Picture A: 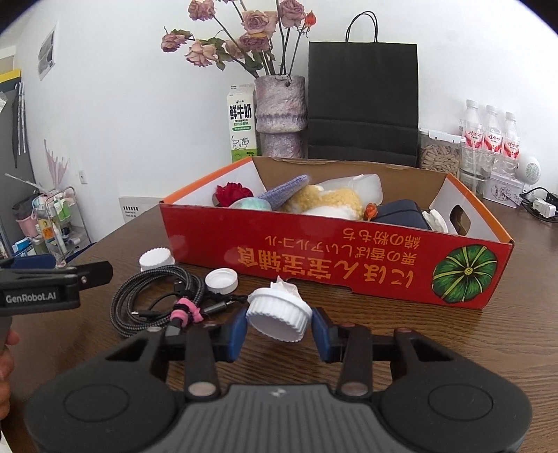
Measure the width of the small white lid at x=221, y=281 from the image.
3.2 centimetres
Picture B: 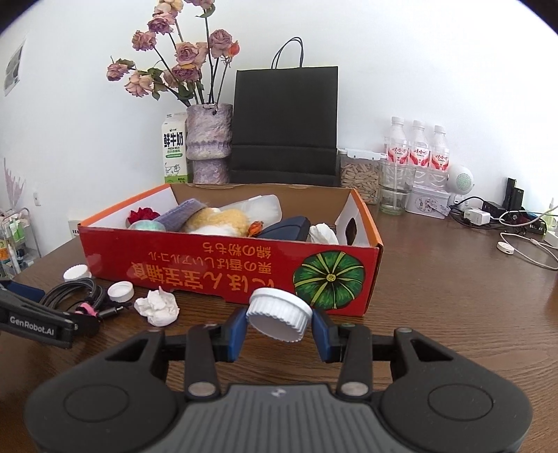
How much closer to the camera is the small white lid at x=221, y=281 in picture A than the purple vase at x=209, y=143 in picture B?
36.7 centimetres
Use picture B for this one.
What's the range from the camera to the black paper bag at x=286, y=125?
55.5 centimetres
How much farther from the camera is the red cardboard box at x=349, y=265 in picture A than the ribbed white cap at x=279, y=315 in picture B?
7.1 centimetres
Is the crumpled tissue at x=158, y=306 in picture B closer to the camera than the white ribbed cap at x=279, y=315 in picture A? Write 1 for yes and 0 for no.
0
